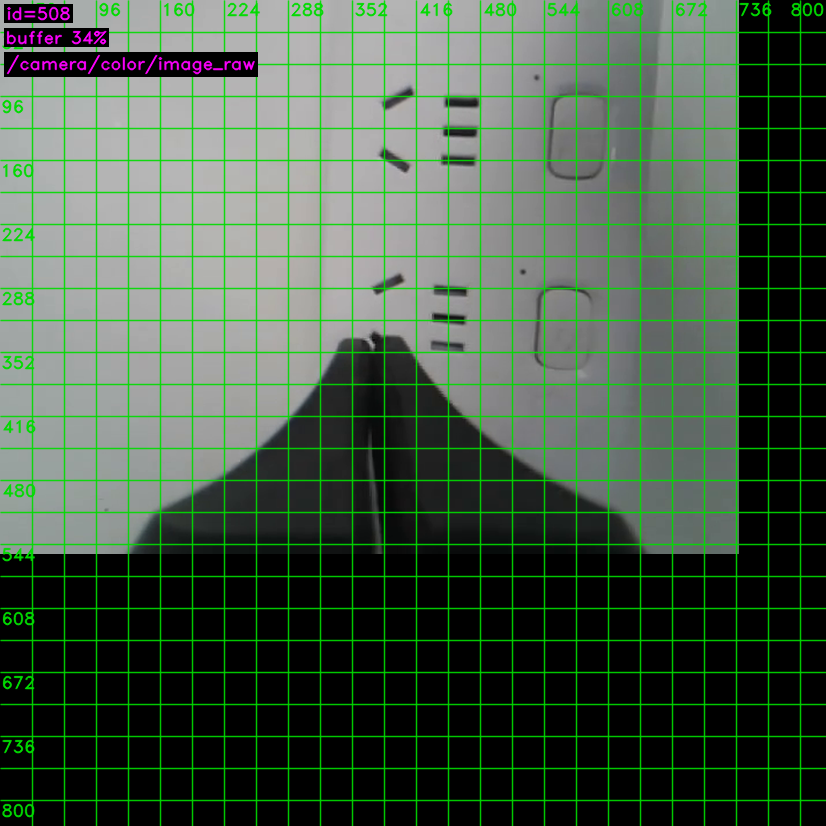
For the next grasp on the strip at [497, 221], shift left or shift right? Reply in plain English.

For the strip at [497, 221], it's right.

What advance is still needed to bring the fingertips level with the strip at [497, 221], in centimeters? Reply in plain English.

It's 2.4 cm.

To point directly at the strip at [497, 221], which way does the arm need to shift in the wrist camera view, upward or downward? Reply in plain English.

It has to go up to point at the strip at [497, 221].

